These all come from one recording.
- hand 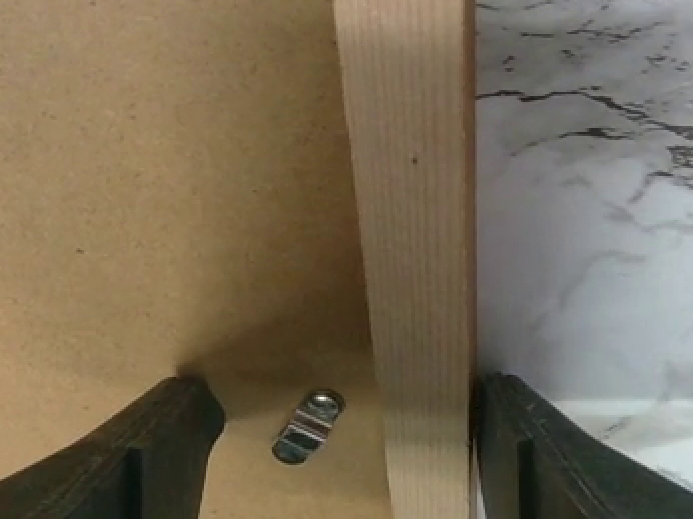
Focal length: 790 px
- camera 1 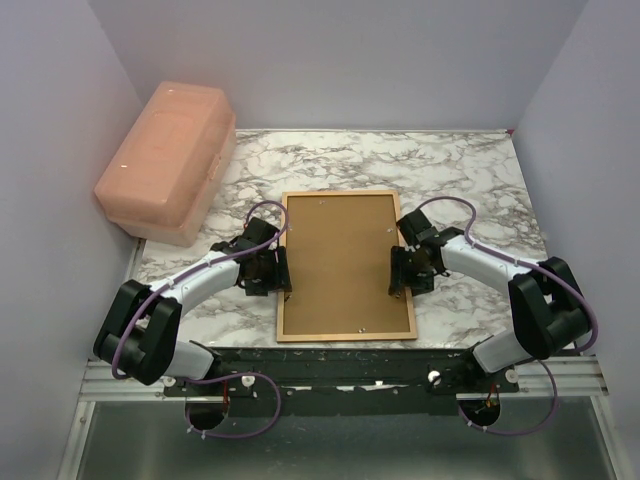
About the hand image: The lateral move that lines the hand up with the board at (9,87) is 49 millimetres left.
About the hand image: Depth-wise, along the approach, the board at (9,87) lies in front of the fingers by 19 millimetres.
